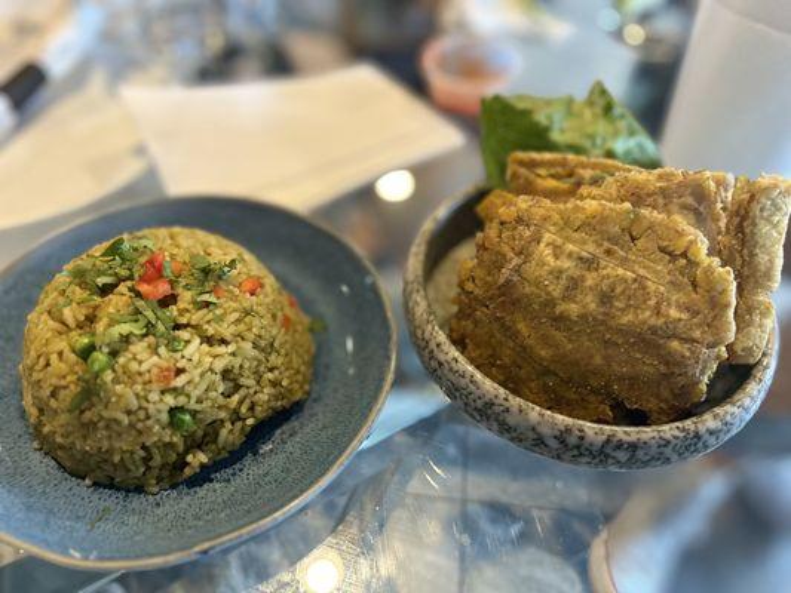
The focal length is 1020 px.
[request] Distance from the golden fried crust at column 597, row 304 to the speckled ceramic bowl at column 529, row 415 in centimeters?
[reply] Around 5.1 cm, point to point.
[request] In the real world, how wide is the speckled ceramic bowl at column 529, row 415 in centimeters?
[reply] Best guess: 13.8 cm.
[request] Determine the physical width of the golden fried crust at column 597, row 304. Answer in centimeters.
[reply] 10.8 cm wide.
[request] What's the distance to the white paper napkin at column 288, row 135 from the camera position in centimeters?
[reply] Approximately 65.2 cm.
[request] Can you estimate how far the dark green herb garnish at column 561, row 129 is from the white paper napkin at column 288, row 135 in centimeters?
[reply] 22.8 cm
